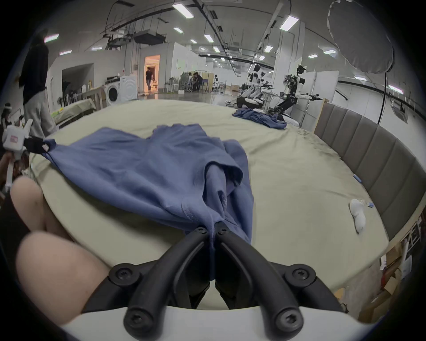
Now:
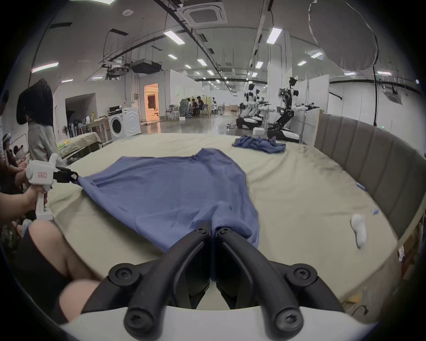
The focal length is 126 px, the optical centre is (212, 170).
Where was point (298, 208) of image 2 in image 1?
[299, 179]
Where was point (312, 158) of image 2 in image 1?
[312, 141]
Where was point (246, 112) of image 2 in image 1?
[248, 92]
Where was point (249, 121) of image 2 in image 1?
[250, 101]
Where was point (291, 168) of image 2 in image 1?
[291, 144]
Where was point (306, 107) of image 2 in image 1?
[310, 97]
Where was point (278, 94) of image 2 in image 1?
[283, 80]
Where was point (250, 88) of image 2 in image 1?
[255, 70]
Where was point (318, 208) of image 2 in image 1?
[318, 184]
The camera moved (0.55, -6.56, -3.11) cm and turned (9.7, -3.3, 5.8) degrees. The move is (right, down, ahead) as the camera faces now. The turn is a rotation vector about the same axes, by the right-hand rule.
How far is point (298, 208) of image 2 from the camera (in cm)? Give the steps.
Match in image 1: (299, 179)
Lens distortion: too large to triangulate
Depth ~ 31.2 cm
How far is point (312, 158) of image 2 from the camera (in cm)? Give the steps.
Match in image 1: (312, 141)
Lens distortion: too large to triangulate
Depth ~ 67.5 cm
